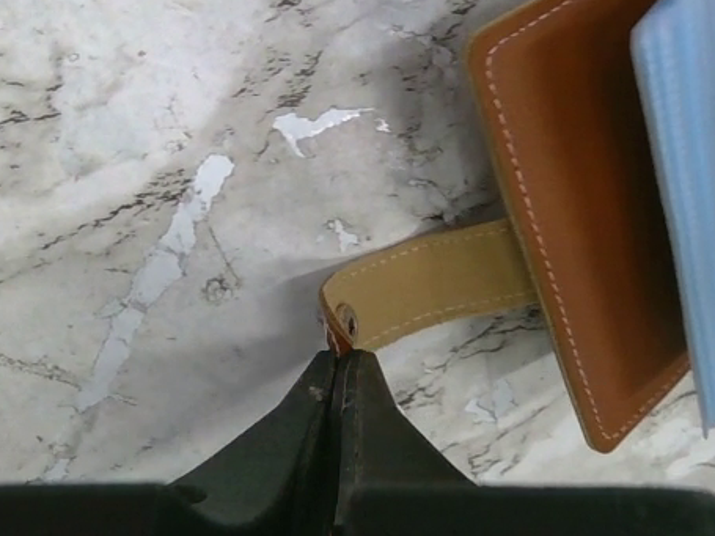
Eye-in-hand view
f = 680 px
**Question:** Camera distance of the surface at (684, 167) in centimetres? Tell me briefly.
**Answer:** I'd say 12.0 cm.

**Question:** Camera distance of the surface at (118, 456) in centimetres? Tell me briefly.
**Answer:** I'd say 15.6 cm.

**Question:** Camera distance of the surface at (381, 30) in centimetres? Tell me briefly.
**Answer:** I'd say 13.8 cm.

